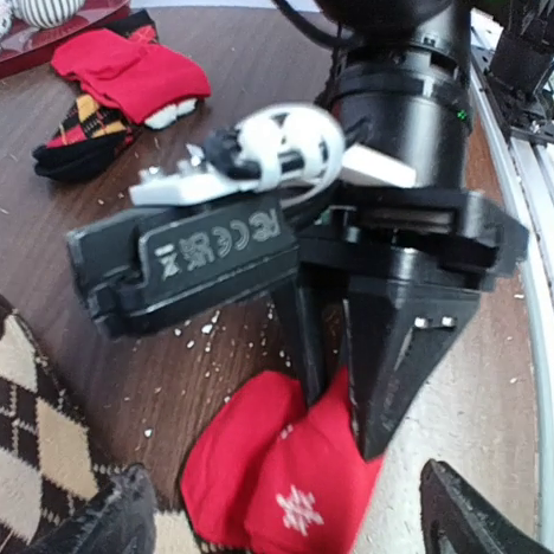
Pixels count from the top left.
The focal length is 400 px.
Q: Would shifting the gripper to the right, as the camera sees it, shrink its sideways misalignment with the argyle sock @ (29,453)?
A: no
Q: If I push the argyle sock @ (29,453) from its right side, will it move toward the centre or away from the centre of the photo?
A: away from the centre
